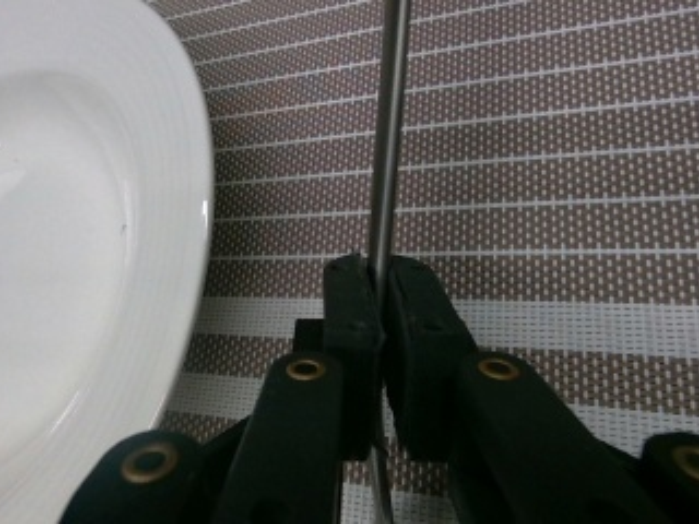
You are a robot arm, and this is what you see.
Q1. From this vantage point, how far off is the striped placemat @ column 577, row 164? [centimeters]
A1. approximately 11.9 centimetres

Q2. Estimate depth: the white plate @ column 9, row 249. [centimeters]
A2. approximately 16.7 centimetres

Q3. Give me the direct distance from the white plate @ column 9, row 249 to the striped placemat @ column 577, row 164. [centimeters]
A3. approximately 18.7 centimetres

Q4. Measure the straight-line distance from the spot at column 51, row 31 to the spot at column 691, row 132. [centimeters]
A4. approximately 19.2 centimetres

